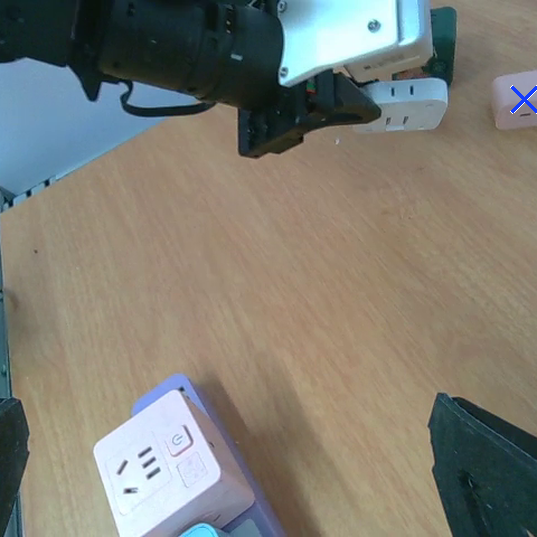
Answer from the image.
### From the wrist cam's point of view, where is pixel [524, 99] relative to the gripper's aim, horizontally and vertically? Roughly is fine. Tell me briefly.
It needs 249 millimetres to the right and 39 millimetres up.

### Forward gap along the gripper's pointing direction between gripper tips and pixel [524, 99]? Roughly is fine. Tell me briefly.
Roughly 322 millimetres ahead of the tips.

